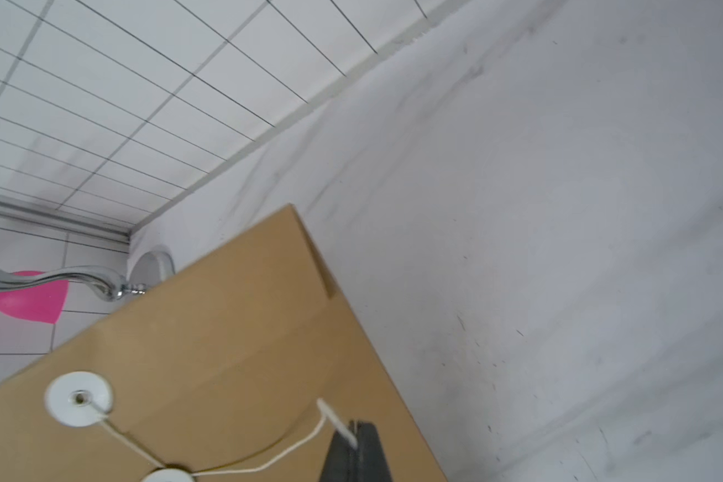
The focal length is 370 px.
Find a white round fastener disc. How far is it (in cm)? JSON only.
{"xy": [79, 394], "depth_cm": 16.3}
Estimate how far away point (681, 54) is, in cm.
30.1
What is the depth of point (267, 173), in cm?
58.4
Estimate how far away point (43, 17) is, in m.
0.422
